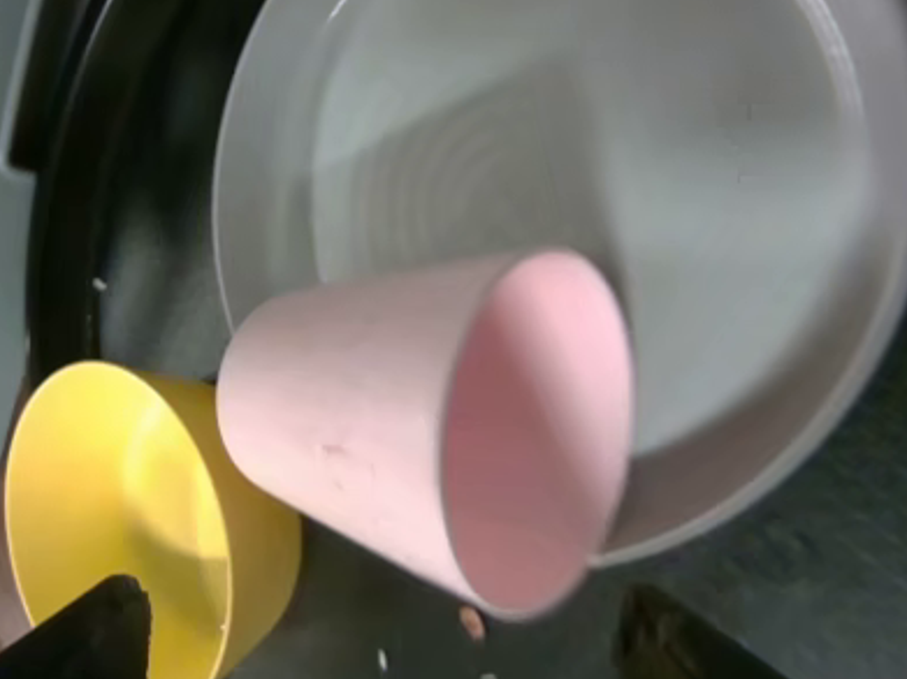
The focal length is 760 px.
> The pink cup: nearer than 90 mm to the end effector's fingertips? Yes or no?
yes
